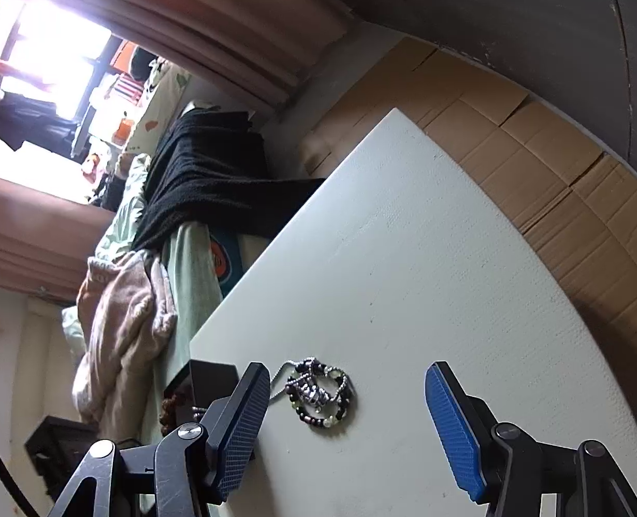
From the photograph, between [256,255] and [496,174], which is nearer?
[496,174]

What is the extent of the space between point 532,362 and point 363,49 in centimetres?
144.5

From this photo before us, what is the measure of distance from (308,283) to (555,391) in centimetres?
22.1

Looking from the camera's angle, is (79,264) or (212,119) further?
(79,264)

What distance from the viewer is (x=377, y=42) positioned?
1.135m

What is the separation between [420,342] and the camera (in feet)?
0.636

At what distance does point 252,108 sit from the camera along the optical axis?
142.9 cm

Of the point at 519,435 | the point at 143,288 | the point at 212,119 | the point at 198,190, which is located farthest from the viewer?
the point at 212,119

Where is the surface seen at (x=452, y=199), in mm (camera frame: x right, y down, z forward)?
(91, -42, 203)

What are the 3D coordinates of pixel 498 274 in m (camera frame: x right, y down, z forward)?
(0.104, 0.007, 0.165)

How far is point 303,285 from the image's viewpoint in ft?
0.981

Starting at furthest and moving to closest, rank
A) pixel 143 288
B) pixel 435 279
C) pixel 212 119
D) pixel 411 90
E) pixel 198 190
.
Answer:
pixel 212 119 → pixel 411 90 → pixel 198 190 → pixel 143 288 → pixel 435 279

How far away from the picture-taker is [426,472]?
0.517ft

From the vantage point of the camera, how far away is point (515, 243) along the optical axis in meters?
0.161

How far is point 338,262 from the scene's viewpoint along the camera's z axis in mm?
271

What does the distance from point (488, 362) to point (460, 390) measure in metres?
0.087

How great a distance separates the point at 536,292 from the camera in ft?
0.473

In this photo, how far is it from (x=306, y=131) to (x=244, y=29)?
59.8cm

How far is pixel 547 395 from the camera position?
0.123m

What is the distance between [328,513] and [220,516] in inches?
8.28

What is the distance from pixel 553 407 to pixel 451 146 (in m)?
0.751

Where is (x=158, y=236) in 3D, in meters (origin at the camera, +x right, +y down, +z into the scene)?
(-0.395, -0.062, 0.718)
